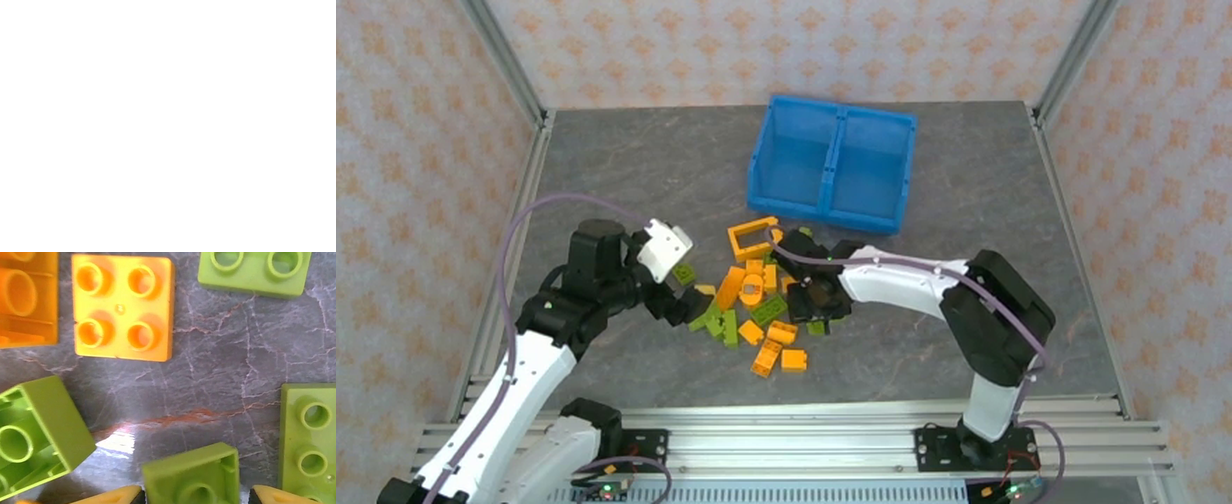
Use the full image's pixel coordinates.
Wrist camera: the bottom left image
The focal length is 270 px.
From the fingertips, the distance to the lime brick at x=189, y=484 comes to 0.9 cm.
